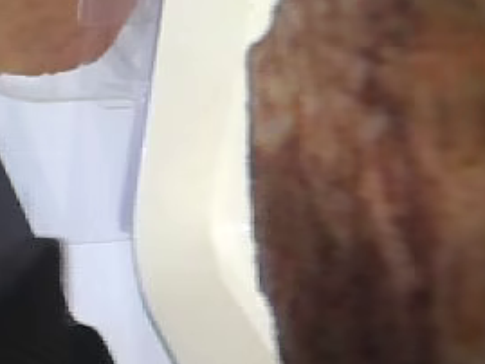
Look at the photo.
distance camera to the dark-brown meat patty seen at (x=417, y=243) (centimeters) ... 11
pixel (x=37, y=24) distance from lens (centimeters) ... 32
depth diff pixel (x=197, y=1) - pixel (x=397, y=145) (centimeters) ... 15
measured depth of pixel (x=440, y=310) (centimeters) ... 11
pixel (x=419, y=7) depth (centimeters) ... 11
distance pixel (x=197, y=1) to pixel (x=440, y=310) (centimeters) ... 17
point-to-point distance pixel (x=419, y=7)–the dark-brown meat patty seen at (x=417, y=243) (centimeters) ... 3
